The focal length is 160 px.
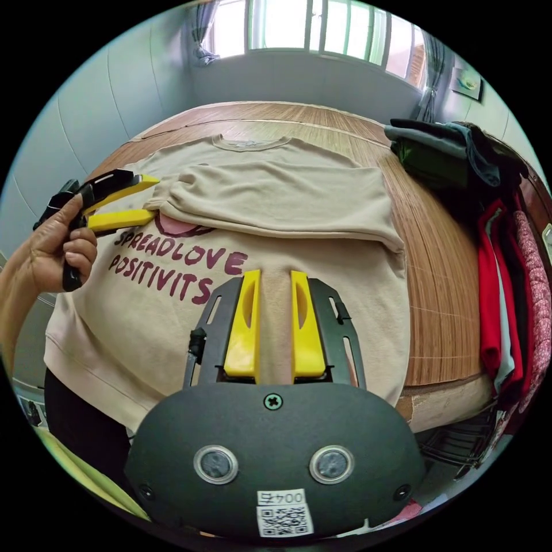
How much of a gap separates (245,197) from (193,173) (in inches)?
4.05

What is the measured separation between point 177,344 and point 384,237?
24.6cm

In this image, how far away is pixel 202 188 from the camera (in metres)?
0.204

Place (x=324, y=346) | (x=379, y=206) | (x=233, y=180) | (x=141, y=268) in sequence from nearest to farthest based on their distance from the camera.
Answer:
(x=324, y=346), (x=141, y=268), (x=379, y=206), (x=233, y=180)

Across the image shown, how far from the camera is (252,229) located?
0.568ft

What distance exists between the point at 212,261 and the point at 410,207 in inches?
14.29

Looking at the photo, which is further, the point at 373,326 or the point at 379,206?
the point at 379,206

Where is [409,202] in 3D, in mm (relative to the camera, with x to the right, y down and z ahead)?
(275, -161, 239)

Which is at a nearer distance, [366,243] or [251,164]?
[366,243]

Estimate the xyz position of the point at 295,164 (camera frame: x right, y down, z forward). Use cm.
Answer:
(3.6, -21.4, 25.2)

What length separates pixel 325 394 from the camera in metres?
0.046

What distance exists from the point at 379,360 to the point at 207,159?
1.415 ft

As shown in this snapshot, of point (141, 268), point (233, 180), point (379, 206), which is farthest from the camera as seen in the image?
point (233, 180)

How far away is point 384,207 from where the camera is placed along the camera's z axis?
0.196 meters

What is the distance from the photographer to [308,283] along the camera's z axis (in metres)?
0.106

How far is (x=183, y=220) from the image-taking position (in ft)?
0.593

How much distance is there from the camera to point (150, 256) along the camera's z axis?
0.535ft

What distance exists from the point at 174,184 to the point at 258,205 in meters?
0.141

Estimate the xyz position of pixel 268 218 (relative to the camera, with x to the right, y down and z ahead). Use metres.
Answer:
(-0.010, -0.076, 0.190)

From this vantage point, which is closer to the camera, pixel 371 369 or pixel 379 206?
pixel 371 369

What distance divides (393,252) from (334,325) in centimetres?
16.0

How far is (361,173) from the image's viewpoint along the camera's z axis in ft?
0.831

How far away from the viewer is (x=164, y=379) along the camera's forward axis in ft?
0.371
